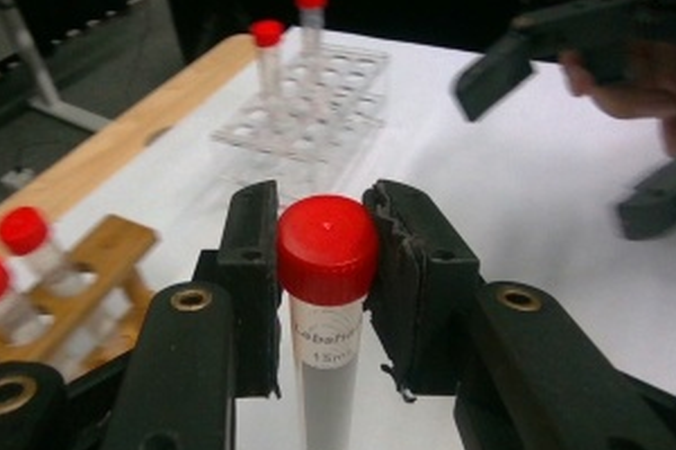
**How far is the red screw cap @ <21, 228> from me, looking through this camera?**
Looks like 20.7 cm.

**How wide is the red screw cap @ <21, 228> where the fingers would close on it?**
1.8 cm

